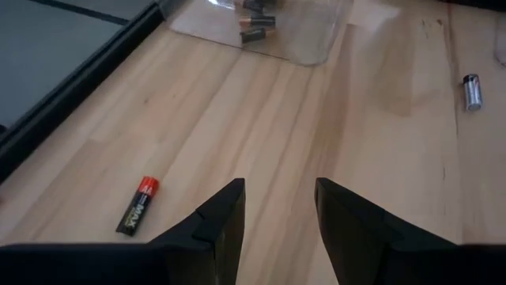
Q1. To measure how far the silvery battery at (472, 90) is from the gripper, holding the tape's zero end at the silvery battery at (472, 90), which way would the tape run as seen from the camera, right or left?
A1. left

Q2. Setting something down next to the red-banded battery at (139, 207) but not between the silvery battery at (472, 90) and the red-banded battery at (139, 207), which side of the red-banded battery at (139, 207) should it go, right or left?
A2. left

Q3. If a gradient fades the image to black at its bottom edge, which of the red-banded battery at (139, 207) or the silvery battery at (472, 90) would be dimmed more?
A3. the red-banded battery

